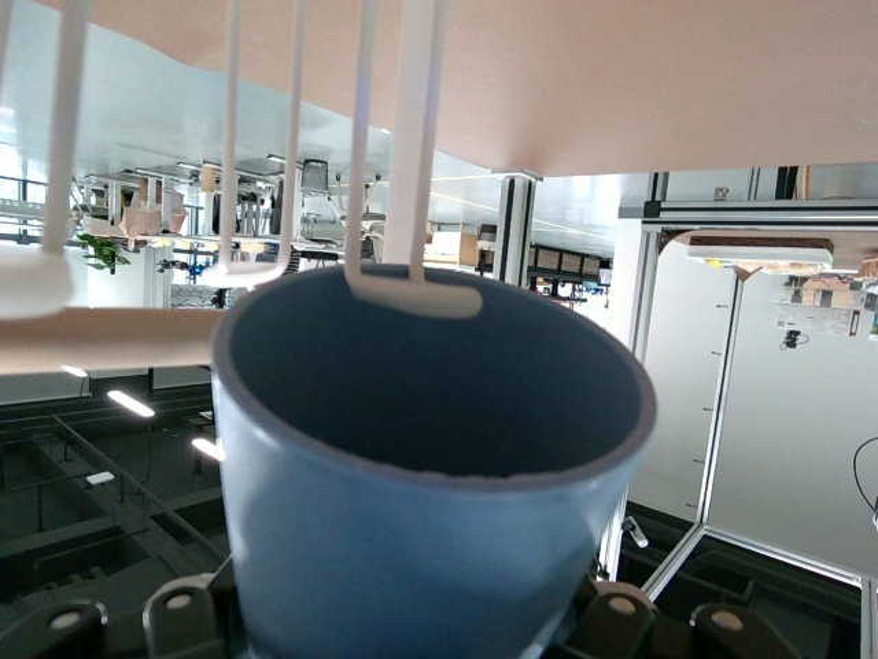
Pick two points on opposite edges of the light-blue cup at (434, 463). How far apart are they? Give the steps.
True size ≈ 7.0 cm
Opposite edges: (222, 463), (637, 463)
Size in the image = 637 - 222 = 415 px
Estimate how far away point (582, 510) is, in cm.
8.4
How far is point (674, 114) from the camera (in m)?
0.45
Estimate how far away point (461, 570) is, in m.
0.08
